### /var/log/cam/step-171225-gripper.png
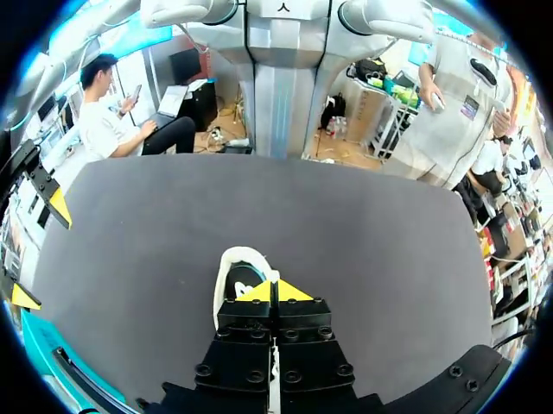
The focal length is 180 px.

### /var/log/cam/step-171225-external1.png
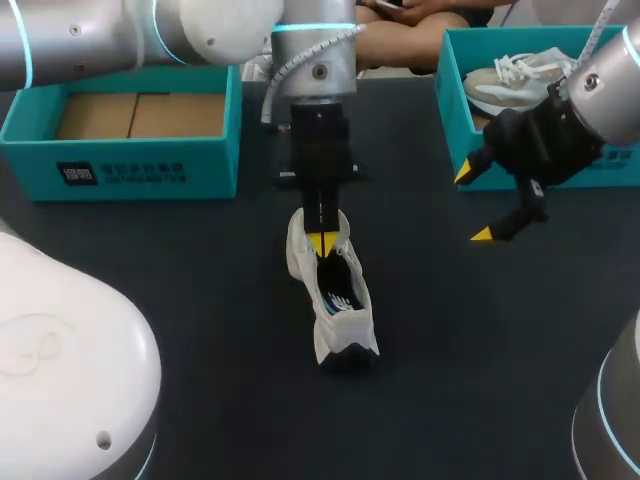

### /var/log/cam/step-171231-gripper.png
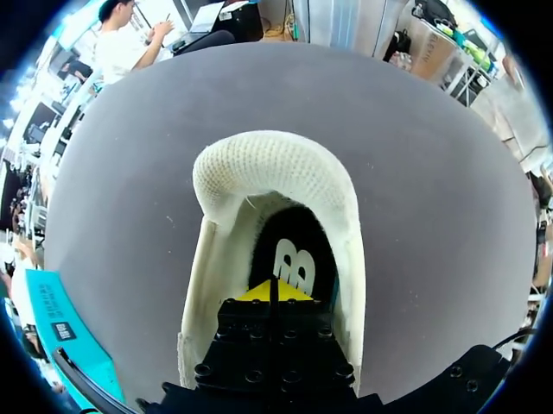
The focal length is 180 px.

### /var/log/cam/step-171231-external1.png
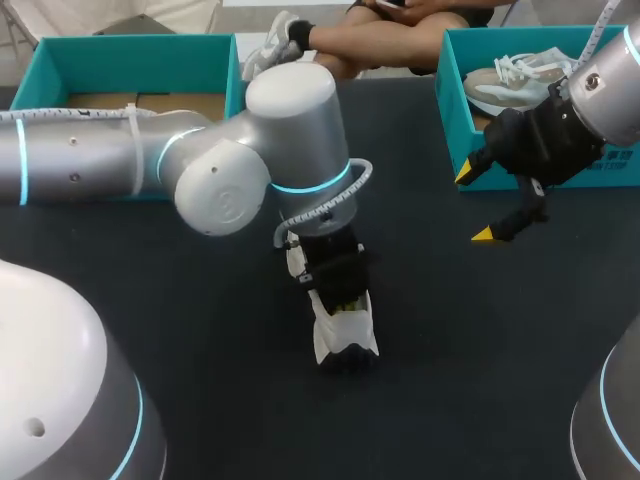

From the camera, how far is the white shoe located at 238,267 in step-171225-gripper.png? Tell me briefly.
Estimated at 20.6 centimeters.
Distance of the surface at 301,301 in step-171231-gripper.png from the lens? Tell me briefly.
The camera is 8.1 centimeters from the surface at 301,301 in step-171231-gripper.png.
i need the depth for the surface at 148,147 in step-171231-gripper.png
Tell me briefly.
Roughly 19.9 centimeters from the viewpoint.
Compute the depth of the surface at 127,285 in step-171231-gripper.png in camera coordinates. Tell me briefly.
Around 16.0 centimeters.
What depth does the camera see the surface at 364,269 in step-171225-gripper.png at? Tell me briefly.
About 30.2 centimeters.
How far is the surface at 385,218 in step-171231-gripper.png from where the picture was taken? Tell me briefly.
Roughly 14.4 centimeters from the viewpoint.
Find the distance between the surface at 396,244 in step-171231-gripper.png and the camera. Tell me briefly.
13.8 centimeters or so.
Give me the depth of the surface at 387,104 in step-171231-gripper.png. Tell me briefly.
It's roughly 17.1 centimeters from the lens.
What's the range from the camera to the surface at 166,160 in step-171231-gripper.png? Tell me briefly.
The depth is 18.7 centimeters.
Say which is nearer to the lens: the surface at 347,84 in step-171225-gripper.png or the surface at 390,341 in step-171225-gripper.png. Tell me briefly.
Going with the surface at 390,341 in step-171225-gripper.png.
